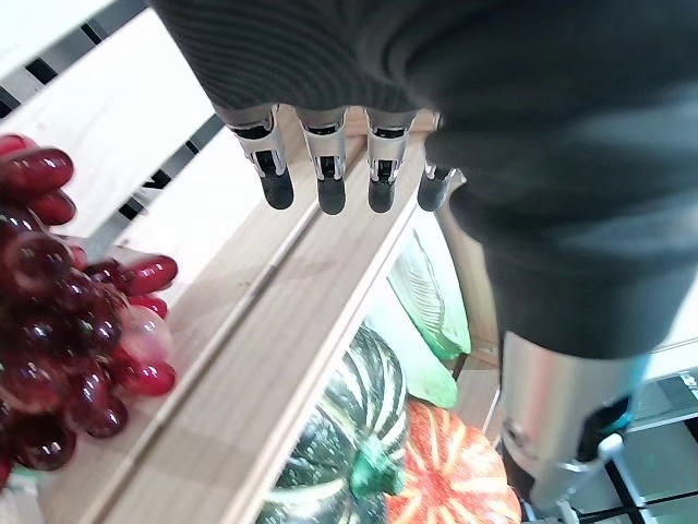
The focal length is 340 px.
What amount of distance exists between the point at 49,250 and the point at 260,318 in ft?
0.36

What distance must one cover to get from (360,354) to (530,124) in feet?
0.80

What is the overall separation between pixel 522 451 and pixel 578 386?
2.8 cm

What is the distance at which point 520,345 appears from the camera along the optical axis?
0.241ft

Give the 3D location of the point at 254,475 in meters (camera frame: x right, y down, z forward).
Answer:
(-0.049, 0.092, 0.165)

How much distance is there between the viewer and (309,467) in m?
0.22

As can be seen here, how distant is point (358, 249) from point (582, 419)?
0.16 metres

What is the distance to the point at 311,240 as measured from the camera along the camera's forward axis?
24.6 centimetres

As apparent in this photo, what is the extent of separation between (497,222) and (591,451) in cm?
5.9

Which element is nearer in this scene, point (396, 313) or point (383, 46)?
point (383, 46)

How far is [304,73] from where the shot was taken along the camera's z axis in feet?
0.24

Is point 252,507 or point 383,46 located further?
point 252,507

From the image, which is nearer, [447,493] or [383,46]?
[383,46]

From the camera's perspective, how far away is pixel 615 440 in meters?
0.08

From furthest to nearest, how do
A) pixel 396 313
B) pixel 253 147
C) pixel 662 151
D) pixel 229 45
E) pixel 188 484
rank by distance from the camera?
1. pixel 396 313
2. pixel 188 484
3. pixel 253 147
4. pixel 229 45
5. pixel 662 151

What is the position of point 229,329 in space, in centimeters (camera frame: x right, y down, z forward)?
(-8.3, 3.0, 22.3)

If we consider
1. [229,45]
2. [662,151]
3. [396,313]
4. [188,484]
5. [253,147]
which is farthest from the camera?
[396,313]

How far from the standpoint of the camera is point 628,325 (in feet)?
0.20

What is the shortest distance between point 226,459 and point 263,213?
18.0 centimetres

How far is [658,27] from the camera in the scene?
0.123 feet

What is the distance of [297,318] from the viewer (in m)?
0.21

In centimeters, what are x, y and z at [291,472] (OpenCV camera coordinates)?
(-4.0, 11.5, 21.1)

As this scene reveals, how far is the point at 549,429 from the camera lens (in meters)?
0.08
